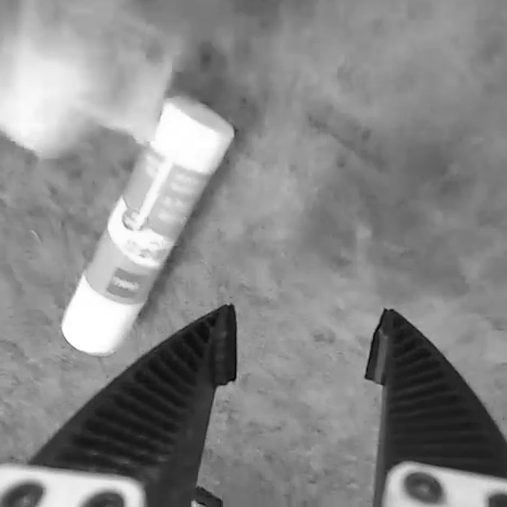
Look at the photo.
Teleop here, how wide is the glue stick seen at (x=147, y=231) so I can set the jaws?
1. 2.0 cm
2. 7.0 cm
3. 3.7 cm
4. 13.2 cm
1. 2.0 cm
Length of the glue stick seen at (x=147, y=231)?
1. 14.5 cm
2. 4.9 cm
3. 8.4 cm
3. 8.4 cm
